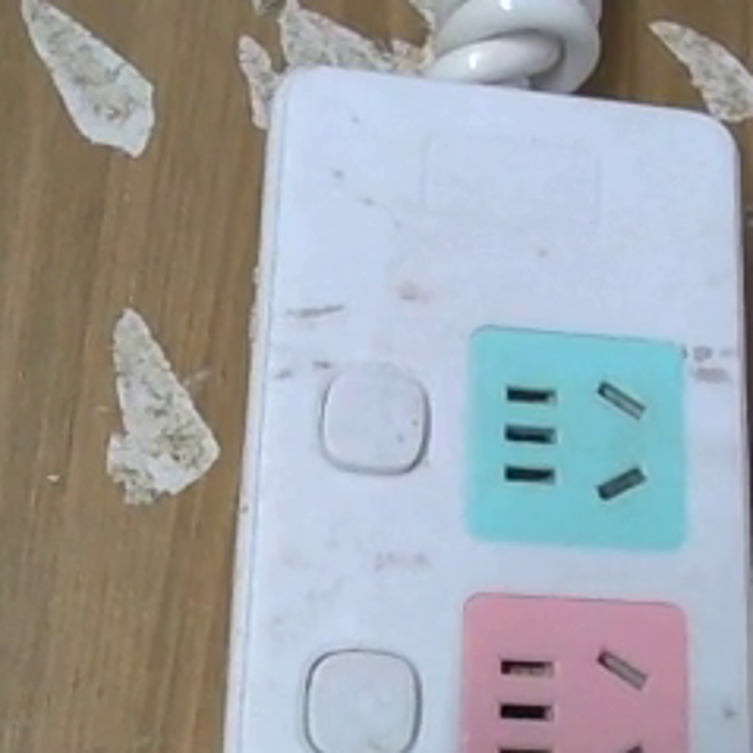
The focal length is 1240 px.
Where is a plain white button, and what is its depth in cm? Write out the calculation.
Pixel: (360, 697)
Endpoints: (307, 707), (417, 707)
Apparent size = 417 - 307 = 110 px
True size ≈ 1.5 cm
Depth = focal length × true size / apparent size = 1240 × 1.5 / 110 = 16.9 cm
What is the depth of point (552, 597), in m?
0.180
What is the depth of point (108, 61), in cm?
22.3
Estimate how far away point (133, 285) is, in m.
0.213
